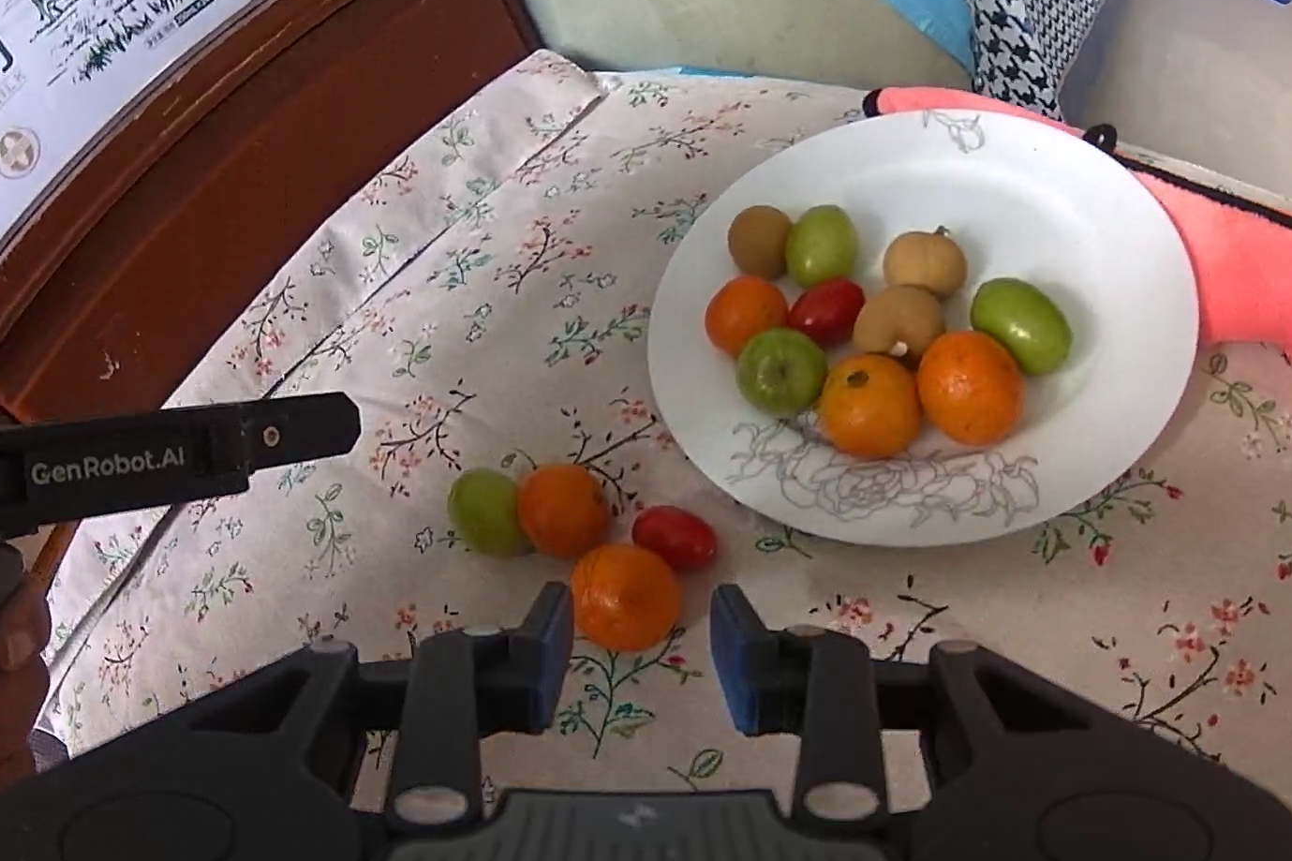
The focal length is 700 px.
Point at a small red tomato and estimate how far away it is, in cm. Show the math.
Pixel: (675, 538)
Endpoints: (640, 512), (714, 563)
Span in pixels = sqrt((714 - 640)^2 + (563 - 512)^2) = 90 px
True span: about 2.8 cm
Distance from the camera = focal length * true span / span in pixels = 700 * 2.8 / 90 = 21.8 cm
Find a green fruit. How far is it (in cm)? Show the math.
Pixel: (488, 512)
Endpoints: (475, 470), (497, 557)
Span in pixels = sqrt((497 - 475)^2 + (557 - 470)^2) = 90 px
True span: about 3.2 cm
Distance from the camera = focal length * true span / span in pixels = 700 * 3.2 / 90 = 24.9 cm
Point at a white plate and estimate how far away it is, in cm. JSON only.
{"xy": [1142, 332], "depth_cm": 18.2}
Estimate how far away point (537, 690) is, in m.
0.092
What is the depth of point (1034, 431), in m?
0.186
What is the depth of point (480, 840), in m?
0.051
